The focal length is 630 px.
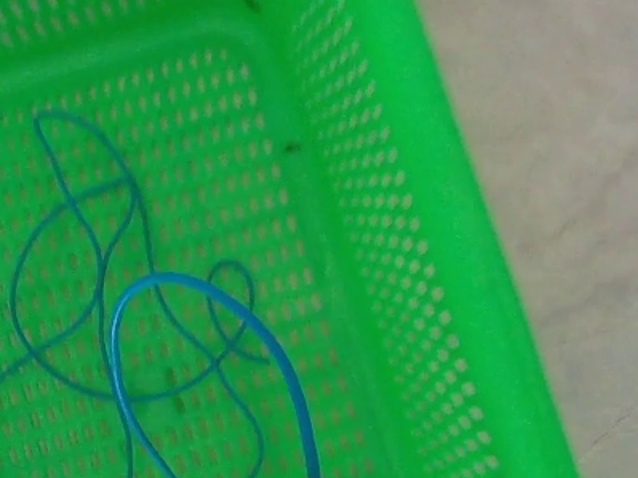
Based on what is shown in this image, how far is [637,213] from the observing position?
27.4cm

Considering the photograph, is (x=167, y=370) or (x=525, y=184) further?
(x=525, y=184)

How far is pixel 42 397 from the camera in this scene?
25.2cm

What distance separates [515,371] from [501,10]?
18.9 centimetres

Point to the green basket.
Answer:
(474, 328)

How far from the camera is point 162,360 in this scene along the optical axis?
0.254 meters

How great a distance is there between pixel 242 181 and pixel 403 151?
0.102 metres

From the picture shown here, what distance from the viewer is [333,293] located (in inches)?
10.14

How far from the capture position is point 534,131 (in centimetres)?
28.1

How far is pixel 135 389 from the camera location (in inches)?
9.94

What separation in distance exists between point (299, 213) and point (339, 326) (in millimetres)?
50

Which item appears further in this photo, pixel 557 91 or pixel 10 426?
pixel 557 91

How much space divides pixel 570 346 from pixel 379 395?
0.085 metres

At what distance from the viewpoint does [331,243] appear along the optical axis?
0.259 m

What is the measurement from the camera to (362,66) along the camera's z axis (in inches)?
7.65

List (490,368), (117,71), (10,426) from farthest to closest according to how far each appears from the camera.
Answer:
(117,71), (10,426), (490,368)

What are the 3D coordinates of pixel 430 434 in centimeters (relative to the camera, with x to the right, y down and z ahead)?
(4.0, 7.0, 21.9)

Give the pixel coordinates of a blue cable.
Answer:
[280, 360]

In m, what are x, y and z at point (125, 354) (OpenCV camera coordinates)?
(-0.080, 0.048, 0.255)
